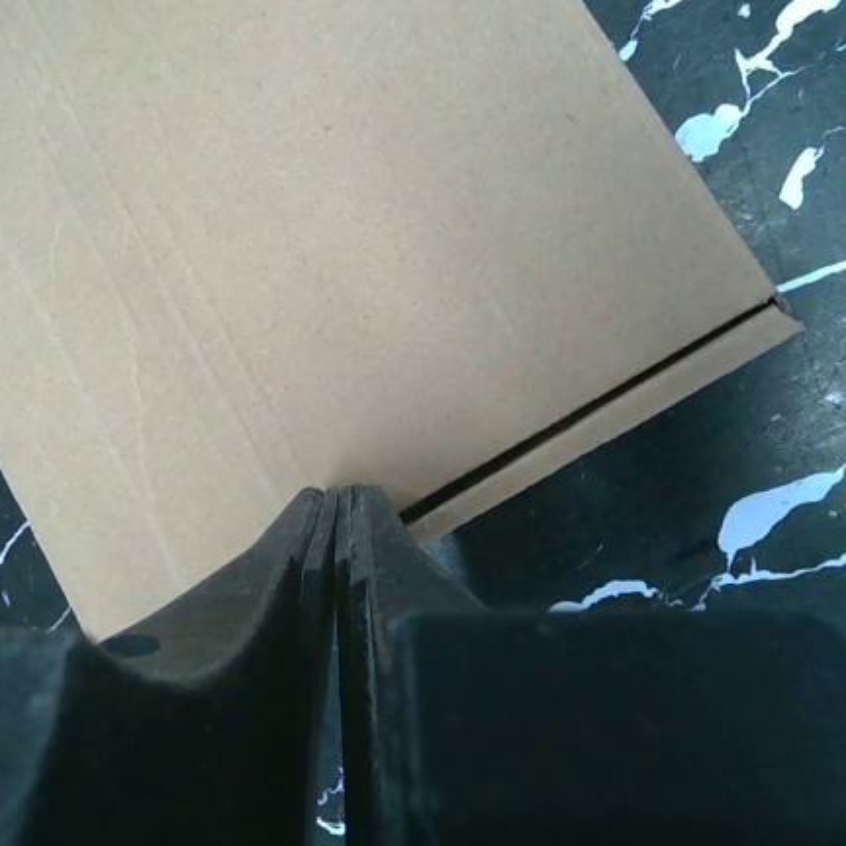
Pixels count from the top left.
Along the tool axis, the cardboard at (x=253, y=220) sits beyond the tool tip by 4.8 centimeters.
The lateral move that lines the hand up with the cardboard is 1.7 centimeters left.
